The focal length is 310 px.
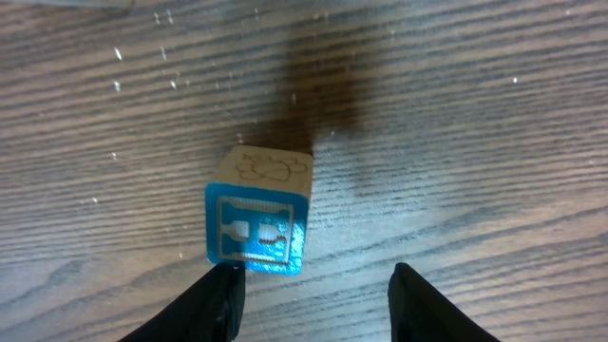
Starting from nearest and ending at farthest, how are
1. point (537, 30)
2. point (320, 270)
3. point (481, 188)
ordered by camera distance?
point (537, 30)
point (481, 188)
point (320, 270)

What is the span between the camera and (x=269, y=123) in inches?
4.28

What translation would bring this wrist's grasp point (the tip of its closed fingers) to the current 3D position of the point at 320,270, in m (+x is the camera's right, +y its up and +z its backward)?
(0.008, -0.009, -0.039)

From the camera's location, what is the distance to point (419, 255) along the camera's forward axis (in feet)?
0.420

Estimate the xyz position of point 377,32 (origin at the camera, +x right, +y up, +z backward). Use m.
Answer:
(0.022, 0.043, -0.094)

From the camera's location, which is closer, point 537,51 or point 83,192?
point 537,51

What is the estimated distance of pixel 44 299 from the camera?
0.154 meters

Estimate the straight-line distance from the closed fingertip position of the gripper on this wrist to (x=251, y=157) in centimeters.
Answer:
4.3

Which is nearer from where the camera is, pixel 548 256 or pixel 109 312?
pixel 548 256

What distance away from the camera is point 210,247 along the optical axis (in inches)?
3.48

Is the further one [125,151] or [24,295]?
[24,295]

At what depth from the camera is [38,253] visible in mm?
141

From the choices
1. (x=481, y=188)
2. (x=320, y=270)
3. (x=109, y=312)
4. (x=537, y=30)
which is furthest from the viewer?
(x=109, y=312)

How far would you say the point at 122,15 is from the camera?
97 millimetres

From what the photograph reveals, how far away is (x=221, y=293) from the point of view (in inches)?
3.25

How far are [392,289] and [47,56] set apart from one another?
0.452 ft

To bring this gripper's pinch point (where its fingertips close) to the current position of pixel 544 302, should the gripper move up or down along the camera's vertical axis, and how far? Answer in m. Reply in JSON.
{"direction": "down", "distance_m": 0.024}

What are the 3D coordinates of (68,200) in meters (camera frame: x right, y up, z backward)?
(-0.099, -0.012, -0.128)

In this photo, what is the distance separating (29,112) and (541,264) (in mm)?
209

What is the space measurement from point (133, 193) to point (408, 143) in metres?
0.108

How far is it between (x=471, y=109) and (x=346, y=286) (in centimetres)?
8.8

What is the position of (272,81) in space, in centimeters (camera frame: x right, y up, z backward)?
(-1.1, 3.0, -10.3)

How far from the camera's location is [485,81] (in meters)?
0.098

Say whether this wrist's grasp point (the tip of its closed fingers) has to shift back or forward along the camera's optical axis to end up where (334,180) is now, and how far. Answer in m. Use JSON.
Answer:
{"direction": "forward", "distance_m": 0.021}

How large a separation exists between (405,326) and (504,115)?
7.5 centimetres

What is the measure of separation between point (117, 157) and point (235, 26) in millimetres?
68

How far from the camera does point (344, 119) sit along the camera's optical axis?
0.349 ft
